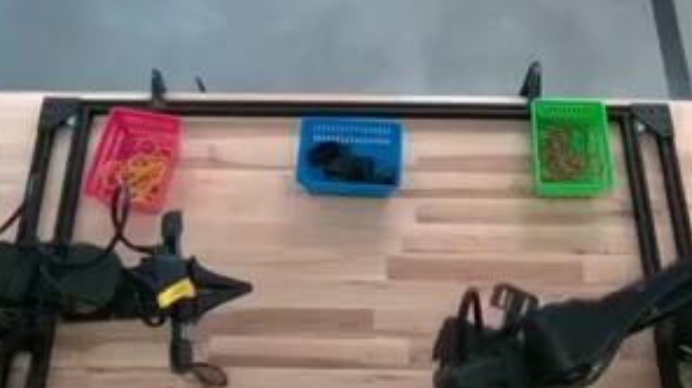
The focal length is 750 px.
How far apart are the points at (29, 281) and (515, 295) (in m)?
0.545
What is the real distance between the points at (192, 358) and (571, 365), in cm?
39.2
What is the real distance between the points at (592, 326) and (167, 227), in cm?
46.5
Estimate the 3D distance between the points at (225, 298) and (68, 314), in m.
0.170
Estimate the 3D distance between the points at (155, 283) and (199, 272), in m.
0.073
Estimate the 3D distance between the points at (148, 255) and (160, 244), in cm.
1.7
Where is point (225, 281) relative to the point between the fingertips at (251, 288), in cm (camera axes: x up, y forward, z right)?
1.0, -1.8, -2.8
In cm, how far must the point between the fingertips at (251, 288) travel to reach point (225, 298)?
3.7
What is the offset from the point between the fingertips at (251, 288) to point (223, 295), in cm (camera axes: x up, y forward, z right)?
-0.6, -2.4, -2.9
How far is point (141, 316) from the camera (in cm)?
82.4
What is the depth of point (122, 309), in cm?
80.9
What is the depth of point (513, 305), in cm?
88.0
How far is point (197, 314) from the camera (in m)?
0.827
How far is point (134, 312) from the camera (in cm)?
80.7
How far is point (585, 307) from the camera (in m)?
0.701
